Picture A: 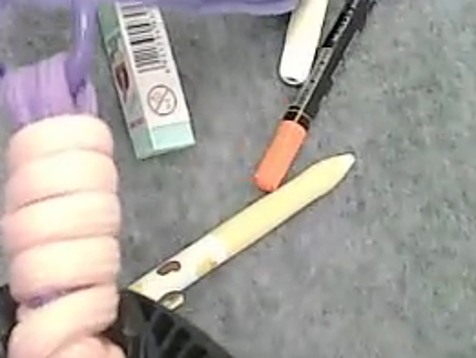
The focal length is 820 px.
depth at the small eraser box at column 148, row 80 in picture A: 26.1 centimeters.
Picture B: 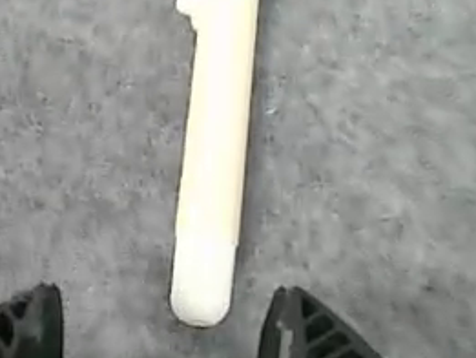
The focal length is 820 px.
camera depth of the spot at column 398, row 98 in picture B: 17.9 centimeters.
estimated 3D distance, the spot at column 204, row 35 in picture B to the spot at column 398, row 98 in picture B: 4.3 centimeters.
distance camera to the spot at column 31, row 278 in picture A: 11.4 centimeters.
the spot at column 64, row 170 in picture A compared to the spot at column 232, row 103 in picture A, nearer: The spot at column 64, row 170 in picture A.
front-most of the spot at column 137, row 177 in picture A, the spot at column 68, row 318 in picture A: The spot at column 68, row 318 in picture A.
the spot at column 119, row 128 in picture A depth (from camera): 27.1 centimeters.
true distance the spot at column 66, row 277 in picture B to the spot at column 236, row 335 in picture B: 3.5 centimeters.
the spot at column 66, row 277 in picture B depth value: 15.8 centimeters.
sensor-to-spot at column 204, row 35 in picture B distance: 17.1 centimeters.
